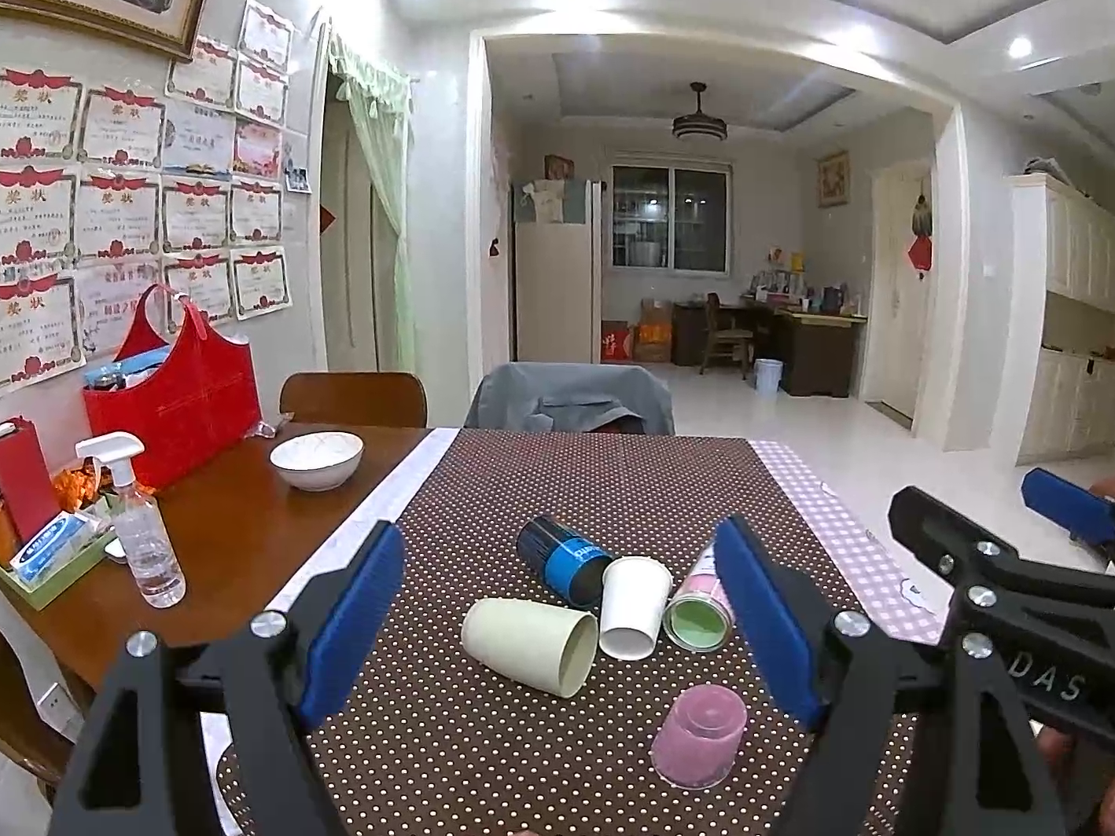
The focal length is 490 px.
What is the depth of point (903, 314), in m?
3.32
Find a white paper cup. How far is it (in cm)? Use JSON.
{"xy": [634, 617], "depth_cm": 40.1}
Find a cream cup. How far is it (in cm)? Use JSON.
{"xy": [530, 645], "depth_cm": 35.3}
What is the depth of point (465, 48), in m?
2.17
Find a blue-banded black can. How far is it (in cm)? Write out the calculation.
Location: (563, 562)
Opposite edges: (547, 589), (580, 535)
Apparent span = √((580 - 547)² + (589 - 535)²) = 63 px
True span ≈ 6.8 cm
Distance from the camera = focal length · true span / apparent span = 490 · 6.8 / 63 = 52.9 cm
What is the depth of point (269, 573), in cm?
50.2
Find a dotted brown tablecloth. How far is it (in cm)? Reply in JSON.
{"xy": [475, 753], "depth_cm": 30.0}
